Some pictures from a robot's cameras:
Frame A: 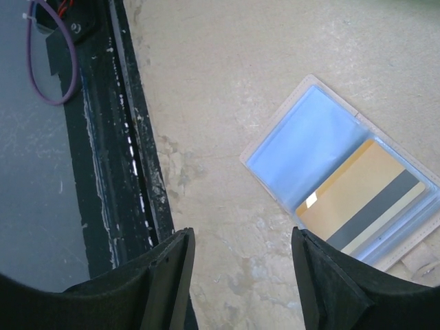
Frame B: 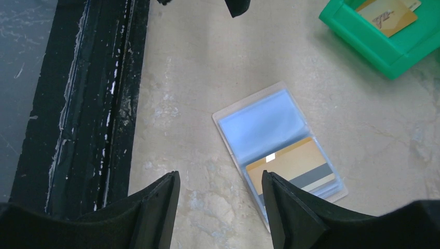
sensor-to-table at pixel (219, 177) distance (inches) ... 11
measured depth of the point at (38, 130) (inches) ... 12
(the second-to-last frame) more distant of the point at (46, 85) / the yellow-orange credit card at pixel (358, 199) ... point at (46, 85)
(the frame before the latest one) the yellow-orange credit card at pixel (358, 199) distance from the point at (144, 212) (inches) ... 10
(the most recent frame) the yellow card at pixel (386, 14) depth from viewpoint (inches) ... 12
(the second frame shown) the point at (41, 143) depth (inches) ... 12
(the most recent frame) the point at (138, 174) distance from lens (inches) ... 11
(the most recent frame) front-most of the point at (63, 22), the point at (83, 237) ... point at (83, 237)
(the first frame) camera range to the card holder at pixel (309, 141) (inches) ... 10
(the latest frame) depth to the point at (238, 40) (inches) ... 13
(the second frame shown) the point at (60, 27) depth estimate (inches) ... 13
